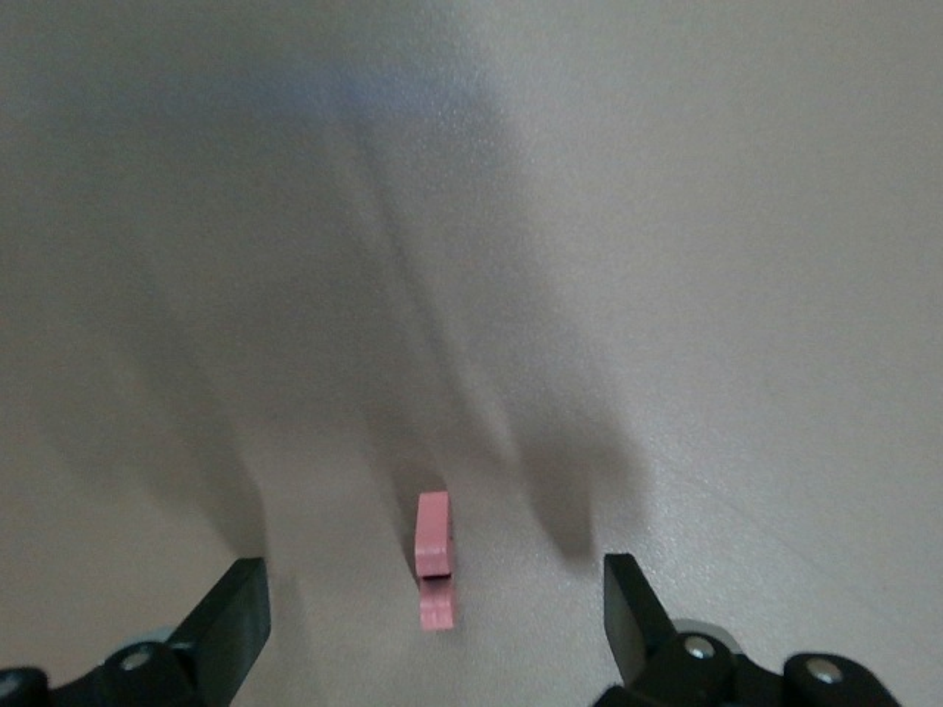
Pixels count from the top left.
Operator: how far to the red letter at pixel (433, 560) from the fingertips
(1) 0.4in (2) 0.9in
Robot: 2
